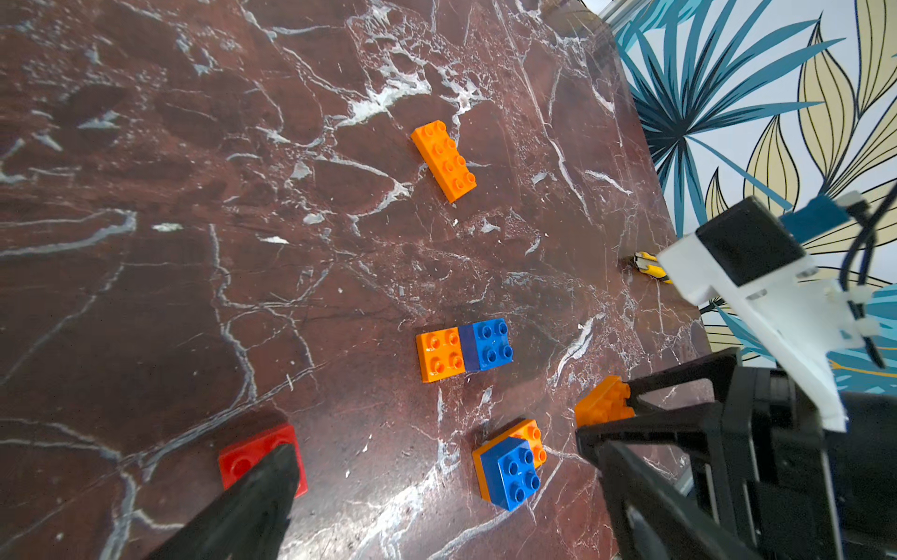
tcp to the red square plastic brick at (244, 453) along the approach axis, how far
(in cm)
Approximately 3.3 cm
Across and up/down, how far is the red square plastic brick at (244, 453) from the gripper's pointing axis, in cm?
Left 9.4 cm / down 4.5 cm
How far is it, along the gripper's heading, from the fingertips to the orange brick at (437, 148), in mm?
Approximately 223 mm
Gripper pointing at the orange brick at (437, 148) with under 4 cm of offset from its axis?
No
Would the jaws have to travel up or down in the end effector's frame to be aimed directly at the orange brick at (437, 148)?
Up
